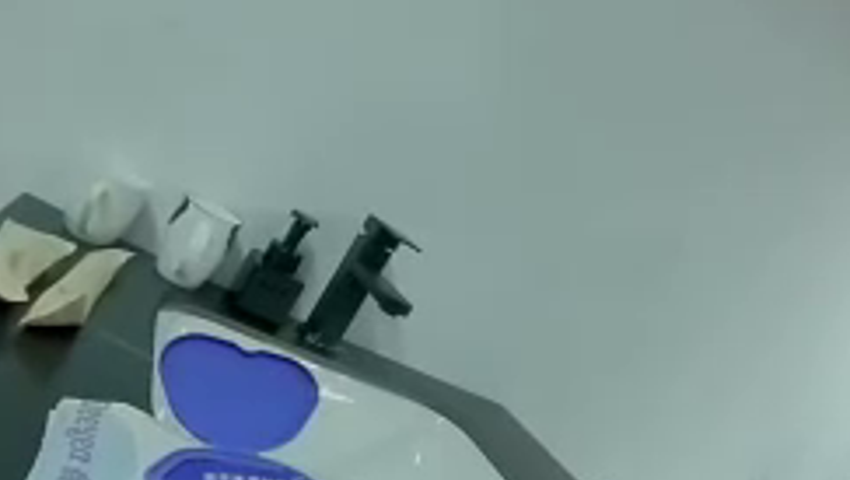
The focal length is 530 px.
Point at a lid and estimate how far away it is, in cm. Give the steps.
Location: (236, 397)
Edges: (163, 377), (308, 417)
Apparent span = √((308 − 163)² + (417 − 377)²) = 150 px
Real span ≈ 10.0 cm
Distance = focal length × real span / apparent span = 530 × 10.0 / 150 = 35.3 cm
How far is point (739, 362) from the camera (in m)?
1.224
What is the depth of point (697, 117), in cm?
88.9
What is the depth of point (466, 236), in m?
0.772
